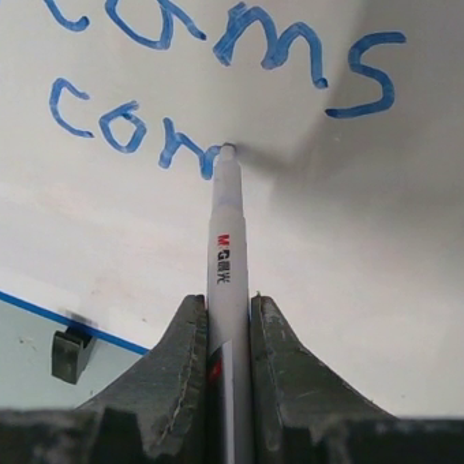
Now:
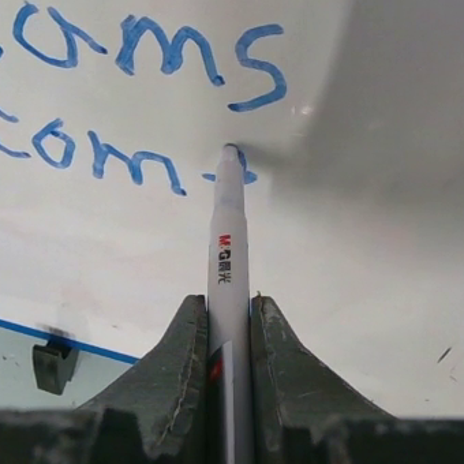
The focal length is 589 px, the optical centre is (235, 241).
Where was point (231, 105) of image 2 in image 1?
[329, 110]
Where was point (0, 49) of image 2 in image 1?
[86, 21]
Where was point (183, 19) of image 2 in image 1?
[298, 15]
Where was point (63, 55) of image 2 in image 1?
[156, 35]
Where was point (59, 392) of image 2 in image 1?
[74, 381]
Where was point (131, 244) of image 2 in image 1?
[184, 240]
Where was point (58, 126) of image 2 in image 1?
[131, 108]
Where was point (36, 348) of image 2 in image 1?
[57, 334]
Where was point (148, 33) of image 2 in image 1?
[256, 24]
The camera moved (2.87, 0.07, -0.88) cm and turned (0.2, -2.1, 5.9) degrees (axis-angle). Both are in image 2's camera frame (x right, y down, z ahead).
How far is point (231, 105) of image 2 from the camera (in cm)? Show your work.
In image 1: (329, 110)
Lens distortion: small
With the camera's turn undone = (329, 110) rotated by (-0.2, 2.1, -5.9) degrees = (337, 101)
Disparity in x = 337 - 231 = 106 px
Pixels from centre = 337 - 235 = 102 px
Depth = (focal length × move right - pixels from centre × move ahead) / disparity = (589 × 2.87 - 102 × (-0.88)) / 106 = (1690.43 - (-89.76)) / 106 = 1780.19 / 106 = 16.8 cm
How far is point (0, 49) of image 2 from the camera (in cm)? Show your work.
In image 1: (86, 21)
Lens distortion: small
With the camera's turn undone = (86, 21) rotated by (-0.2, 2.1, -5.9) degrees = (87, 41)
Disparity in x = 87 - 0 = 87 px
Pixels from centre = 87 - 235 = -148 px
Depth = (focal length × move right - pixels from centre × move ahead) / disparity = (589 × 2.87 - (-148) × (-0.88)) / 87 = (1690.43 - 130.24) / 87 = 1560.19 / 87 = 17.9 cm
